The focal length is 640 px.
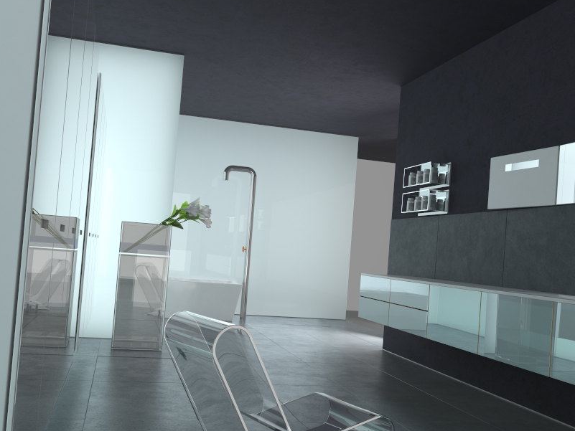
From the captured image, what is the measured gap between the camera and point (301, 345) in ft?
29.0

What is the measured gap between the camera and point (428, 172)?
7.77m

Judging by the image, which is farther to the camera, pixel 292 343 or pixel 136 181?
pixel 292 343

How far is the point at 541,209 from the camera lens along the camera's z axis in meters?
5.85

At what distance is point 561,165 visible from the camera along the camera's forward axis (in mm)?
5622

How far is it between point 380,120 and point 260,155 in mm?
2498

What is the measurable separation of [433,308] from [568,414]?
1.49 m

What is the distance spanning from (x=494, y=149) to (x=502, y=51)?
1036 mm

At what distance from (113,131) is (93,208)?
278cm

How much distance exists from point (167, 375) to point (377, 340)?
182 inches

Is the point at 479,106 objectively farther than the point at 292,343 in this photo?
No

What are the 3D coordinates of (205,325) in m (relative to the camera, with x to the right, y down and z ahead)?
(-0.43, 0.58, 3.32)

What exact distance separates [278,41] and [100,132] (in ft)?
9.10

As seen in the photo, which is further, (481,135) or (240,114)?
(240,114)

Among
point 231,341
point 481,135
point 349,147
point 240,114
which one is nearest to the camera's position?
point 231,341

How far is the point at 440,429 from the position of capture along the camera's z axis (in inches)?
190

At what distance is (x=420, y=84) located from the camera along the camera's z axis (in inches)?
340

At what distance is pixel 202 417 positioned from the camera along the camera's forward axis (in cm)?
374

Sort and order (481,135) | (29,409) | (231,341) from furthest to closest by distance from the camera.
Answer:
(481,135) → (231,341) → (29,409)

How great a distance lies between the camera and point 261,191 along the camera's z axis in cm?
1261

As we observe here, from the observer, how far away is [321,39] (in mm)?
7514

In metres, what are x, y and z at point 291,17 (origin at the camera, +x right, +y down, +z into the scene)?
(0.04, -2.12, 6.89)

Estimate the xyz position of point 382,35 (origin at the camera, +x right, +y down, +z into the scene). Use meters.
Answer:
(1.07, -2.03, 7.22)
